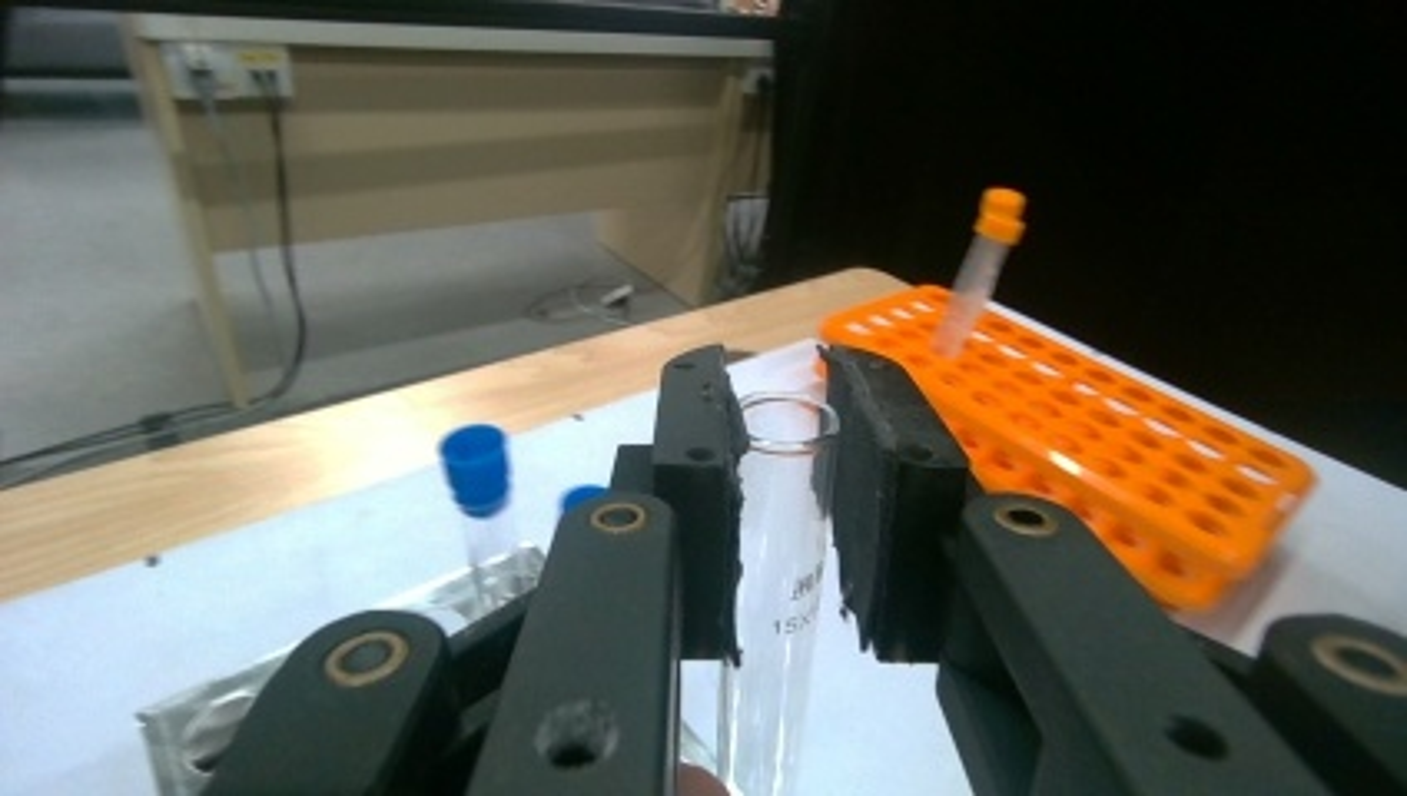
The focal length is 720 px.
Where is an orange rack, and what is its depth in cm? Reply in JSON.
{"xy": [1186, 489], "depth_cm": 33.9}
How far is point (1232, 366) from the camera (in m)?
0.96
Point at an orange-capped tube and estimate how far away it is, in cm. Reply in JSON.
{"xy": [1000, 227], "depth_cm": 38.0}
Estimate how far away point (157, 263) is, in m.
1.96
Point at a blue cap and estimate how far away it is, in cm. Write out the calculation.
Pixel: (476, 446)
Endpoints: (471, 426), (479, 515)
Span in pixels = √((479 - 471)² + (515 - 426)²) = 89 px
Real span ≈ 2.2 cm
Depth = focal length · real span / span in pixels = 720 · 2.2 / 89 = 17.8 cm
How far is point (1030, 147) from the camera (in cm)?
113.8
